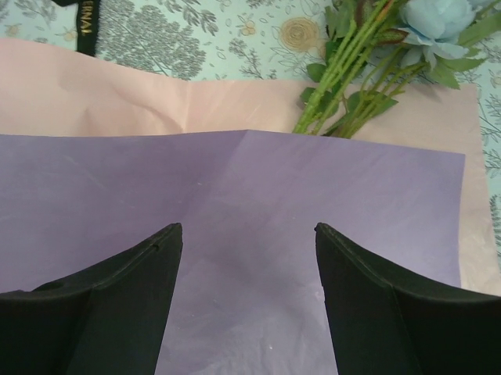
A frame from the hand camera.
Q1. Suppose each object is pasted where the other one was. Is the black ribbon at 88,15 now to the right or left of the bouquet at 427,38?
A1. Right.

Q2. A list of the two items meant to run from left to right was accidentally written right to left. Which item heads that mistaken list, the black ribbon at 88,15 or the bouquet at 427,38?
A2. The bouquet.

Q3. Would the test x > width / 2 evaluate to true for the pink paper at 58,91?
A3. No.

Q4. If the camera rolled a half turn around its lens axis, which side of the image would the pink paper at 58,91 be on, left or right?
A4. Right.

